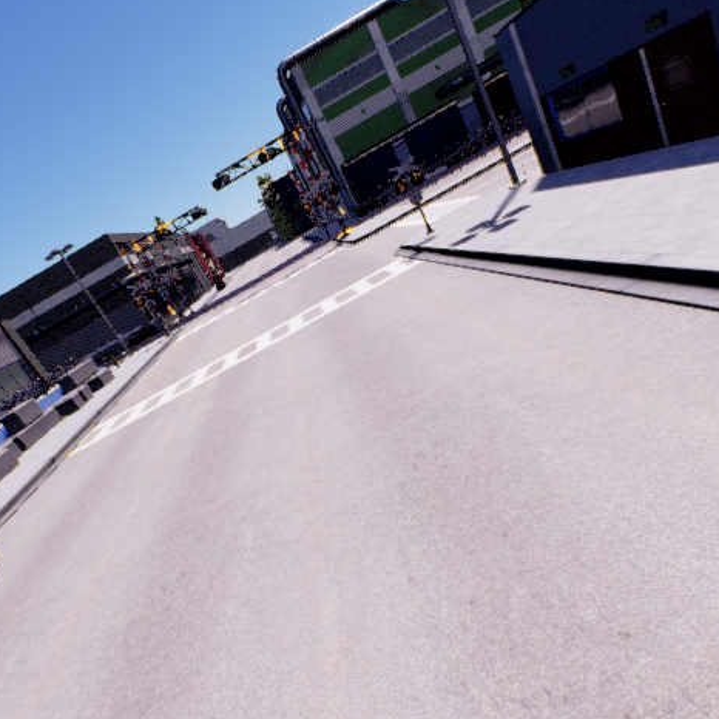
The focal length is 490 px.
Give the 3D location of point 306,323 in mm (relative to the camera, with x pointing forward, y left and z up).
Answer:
(17533, 1962, 1245)

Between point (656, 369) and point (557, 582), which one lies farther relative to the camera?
point (656, 369)

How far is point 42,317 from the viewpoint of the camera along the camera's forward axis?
48.8 meters

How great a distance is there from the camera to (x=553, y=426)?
18.2 feet

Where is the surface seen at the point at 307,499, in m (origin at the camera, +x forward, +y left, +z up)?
(6.48, 0.71, -1.89)

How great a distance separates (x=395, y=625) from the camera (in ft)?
13.1

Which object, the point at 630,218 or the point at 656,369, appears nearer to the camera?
the point at 656,369

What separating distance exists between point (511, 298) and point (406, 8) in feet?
163

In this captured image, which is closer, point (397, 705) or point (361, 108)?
point (397, 705)

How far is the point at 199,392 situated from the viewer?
15.8m

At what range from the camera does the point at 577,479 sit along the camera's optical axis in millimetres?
4658

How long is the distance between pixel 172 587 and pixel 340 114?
5085 cm

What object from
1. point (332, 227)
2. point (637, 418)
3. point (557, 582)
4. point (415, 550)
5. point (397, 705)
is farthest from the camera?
point (332, 227)

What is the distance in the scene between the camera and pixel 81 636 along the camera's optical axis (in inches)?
233

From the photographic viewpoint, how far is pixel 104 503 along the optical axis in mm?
10235

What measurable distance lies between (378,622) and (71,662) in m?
4.17

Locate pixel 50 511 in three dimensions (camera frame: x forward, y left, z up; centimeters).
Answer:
(1168, 792, -389)

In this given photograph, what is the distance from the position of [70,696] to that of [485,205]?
62.6 ft

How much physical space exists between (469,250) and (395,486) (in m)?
9.58

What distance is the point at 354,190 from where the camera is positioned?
47.4 meters

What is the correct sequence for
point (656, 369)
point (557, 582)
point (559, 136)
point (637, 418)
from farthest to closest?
point (559, 136) > point (656, 369) > point (637, 418) > point (557, 582)

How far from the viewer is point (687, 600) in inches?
128

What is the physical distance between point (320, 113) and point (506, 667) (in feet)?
172
